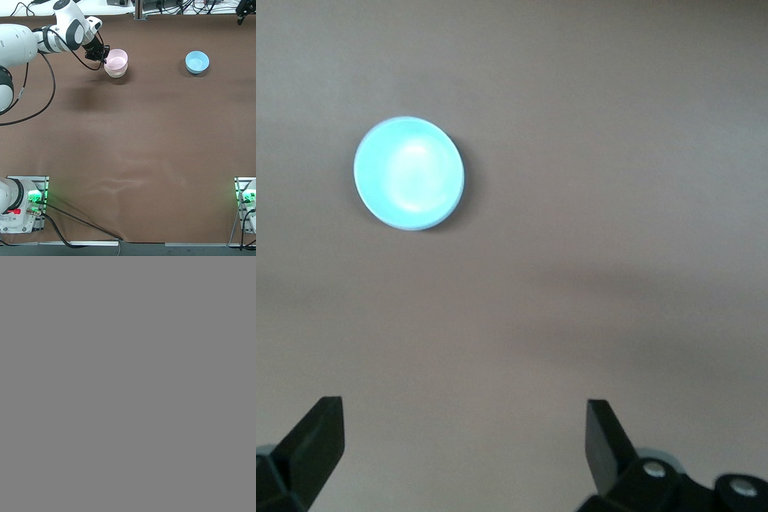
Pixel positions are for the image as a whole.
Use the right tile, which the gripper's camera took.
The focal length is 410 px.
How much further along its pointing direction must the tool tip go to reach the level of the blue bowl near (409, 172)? Roughly 34.4 cm ahead of the tips.
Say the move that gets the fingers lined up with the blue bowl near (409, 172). Slide 9.0 cm left and 12.1 cm up.
